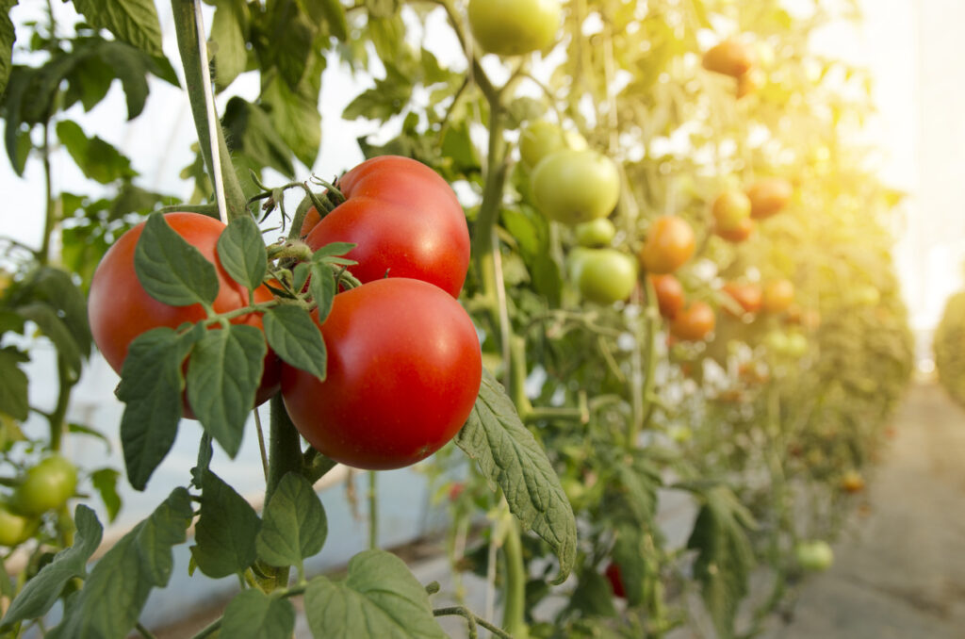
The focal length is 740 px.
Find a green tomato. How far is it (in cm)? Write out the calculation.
Location: (575, 186)
Edges: (532, 188), (618, 185)
Apparent size = √((618 − 532)² + (188 − 185)²) = 86 px
True size ≈ 7.5 cm
Depth = focal length × true size ÷ apparent size = 740 × 7.5 ÷ 86 = 64.5 cm
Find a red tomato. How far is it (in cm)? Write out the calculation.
Location: (388, 376)
Edges: (320, 451), (455, 302)
Apparent size = √((455 − 320)² + (451 − 302)²) = 201 px
True size ≈ 7.2 cm
Depth = focal length × true size ÷ apparent size = 740 × 7.2 ÷ 201 = 26.5 cm
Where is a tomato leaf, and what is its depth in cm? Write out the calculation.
Location: (519, 471)
Edges: (482, 370), (571, 567)
Apparent size = √((571 − 482)² + (567 − 370)²) = 216 px
True size ≈ 9.0 cm
Depth = focal length × true size ÷ apparent size = 740 × 9.0 ÷ 216 = 30.8 cm
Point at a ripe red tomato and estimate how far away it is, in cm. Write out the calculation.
Location: (147, 313)
Edges: (90, 286), (260, 317)
Apparent size = √((260 − 90)² + (317 − 286)²) = 173 px
True size ≈ 5.9 cm
Depth = focal length × true size ÷ apparent size = 740 × 5.9 ÷ 173 = 25.2 cm
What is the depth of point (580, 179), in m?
0.633
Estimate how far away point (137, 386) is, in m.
0.225
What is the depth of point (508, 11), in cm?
54.4
